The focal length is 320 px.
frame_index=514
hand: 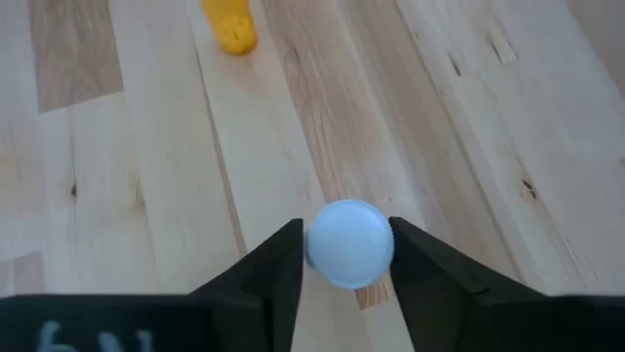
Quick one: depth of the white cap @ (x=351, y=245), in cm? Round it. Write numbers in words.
Nine centimetres

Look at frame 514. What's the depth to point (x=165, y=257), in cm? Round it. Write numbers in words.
Fifteen centimetres

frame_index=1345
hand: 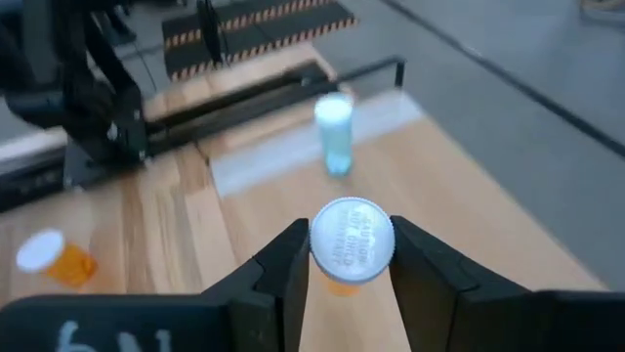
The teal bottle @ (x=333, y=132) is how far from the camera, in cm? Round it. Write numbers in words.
Twenty-two centimetres

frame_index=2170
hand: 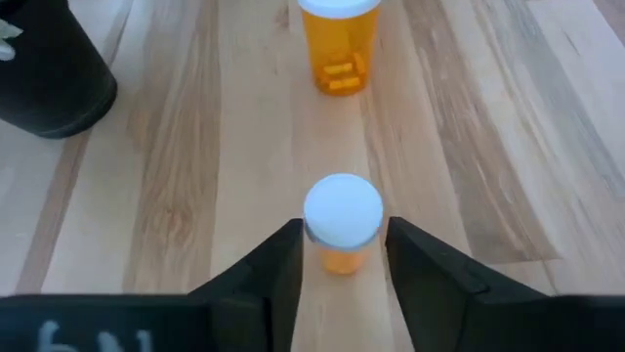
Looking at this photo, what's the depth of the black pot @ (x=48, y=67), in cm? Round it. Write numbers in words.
Seventeen centimetres

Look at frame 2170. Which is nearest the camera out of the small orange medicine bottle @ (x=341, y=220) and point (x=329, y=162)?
The small orange medicine bottle @ (x=341, y=220)

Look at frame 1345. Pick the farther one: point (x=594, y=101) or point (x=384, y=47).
Point (x=384, y=47)

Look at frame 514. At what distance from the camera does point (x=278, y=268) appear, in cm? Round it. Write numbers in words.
Seven centimetres

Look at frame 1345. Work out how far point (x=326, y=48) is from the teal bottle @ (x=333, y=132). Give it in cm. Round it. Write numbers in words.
Two hundred thirty-one centimetres

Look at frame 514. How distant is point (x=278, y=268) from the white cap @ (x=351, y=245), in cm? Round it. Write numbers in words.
Three centimetres

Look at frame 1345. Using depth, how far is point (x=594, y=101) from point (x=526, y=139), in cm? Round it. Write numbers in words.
Fifty-two centimetres

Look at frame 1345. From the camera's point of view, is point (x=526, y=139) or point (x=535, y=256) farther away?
Point (x=526, y=139)

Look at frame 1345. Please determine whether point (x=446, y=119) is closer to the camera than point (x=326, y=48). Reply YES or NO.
YES

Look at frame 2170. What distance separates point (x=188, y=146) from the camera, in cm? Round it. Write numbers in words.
Twenty centimetres

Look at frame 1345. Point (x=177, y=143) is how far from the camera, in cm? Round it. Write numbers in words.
Fifty-one centimetres

